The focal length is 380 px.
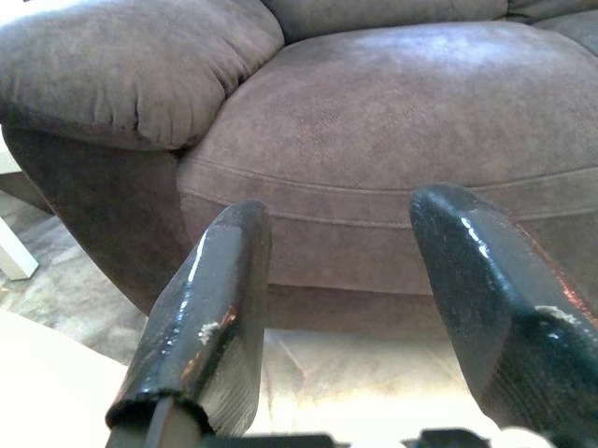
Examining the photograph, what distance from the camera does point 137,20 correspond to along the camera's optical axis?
1.382 feet

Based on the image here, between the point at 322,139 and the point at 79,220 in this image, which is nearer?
the point at 322,139

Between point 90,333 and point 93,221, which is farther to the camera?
point 90,333

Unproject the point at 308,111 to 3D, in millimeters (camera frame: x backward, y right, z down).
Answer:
(-441, 16, -124)

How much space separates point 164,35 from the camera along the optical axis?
1.416 feet

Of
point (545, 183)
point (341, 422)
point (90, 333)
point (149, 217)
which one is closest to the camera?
point (545, 183)

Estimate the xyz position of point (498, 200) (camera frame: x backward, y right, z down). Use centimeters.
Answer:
(-37.6, 20.5, -1.8)

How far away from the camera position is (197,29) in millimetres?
498

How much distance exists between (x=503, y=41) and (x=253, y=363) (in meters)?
0.597

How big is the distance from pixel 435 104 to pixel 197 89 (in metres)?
0.269

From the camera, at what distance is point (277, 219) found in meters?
0.428

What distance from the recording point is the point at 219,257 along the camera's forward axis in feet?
0.214

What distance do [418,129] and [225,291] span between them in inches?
15.00

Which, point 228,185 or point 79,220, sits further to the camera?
point 79,220

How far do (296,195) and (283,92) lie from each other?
150mm

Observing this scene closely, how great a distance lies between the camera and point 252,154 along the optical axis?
42.7cm

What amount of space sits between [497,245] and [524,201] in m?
0.365

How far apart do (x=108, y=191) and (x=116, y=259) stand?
0.144 metres

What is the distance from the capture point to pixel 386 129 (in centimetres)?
40.5

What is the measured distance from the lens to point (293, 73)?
523mm

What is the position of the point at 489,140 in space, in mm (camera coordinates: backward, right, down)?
(-379, 197, -79)

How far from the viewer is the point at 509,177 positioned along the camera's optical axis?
1.217 feet

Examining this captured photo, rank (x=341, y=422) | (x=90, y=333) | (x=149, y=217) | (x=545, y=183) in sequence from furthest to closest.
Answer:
(x=90, y=333) → (x=341, y=422) → (x=149, y=217) → (x=545, y=183)
